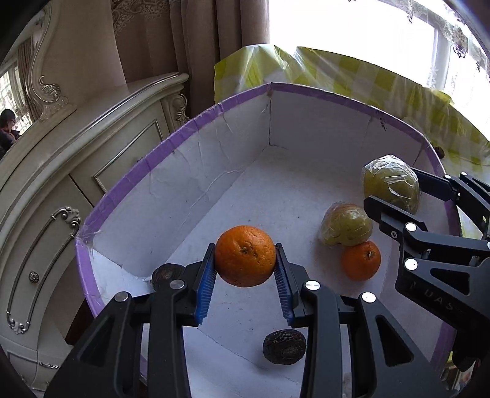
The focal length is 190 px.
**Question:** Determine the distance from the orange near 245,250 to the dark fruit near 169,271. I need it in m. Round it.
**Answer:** Approximately 0.12 m

